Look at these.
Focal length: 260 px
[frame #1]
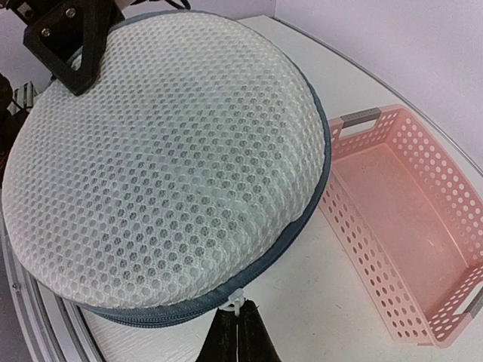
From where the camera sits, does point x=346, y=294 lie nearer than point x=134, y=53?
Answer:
no
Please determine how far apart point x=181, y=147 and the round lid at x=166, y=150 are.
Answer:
roughly 0.6cm
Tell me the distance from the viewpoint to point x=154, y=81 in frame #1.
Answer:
roughly 11.7cm
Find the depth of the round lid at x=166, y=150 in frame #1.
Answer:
roughly 10.1cm
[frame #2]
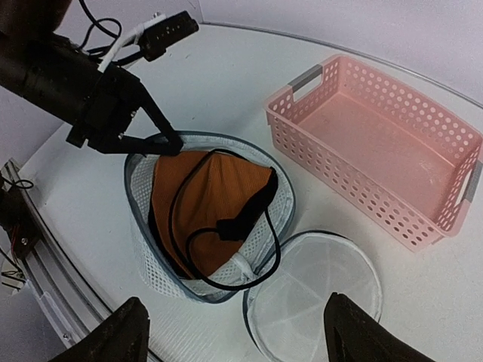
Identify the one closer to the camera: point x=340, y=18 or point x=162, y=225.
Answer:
point x=162, y=225
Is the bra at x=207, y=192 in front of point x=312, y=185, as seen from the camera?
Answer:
yes
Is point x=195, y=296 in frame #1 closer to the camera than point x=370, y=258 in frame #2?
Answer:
yes
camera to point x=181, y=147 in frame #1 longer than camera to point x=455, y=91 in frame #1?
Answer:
no
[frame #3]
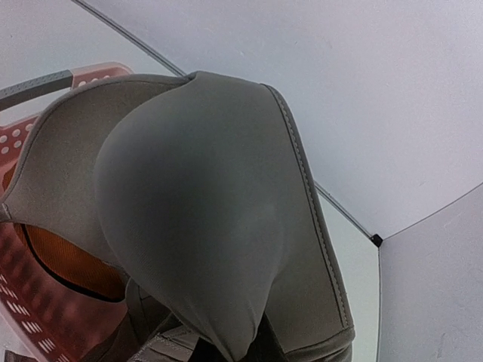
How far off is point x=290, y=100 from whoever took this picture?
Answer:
roughly 46.2cm
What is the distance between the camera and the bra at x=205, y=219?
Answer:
roughly 8.9cm
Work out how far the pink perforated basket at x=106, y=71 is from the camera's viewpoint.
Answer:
roughly 22.5cm
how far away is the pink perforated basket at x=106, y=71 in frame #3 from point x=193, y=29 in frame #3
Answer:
roughly 27.4cm
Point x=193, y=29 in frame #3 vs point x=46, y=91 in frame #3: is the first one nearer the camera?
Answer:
no
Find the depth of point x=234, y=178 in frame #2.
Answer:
roughly 25.9cm
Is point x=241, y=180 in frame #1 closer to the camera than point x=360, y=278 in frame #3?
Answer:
yes
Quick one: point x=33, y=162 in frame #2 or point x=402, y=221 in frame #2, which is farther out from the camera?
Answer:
point x=33, y=162 in frame #2
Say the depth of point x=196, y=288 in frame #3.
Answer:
roughly 7.6cm
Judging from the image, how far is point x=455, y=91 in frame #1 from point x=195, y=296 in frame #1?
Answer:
roughly 63.5cm
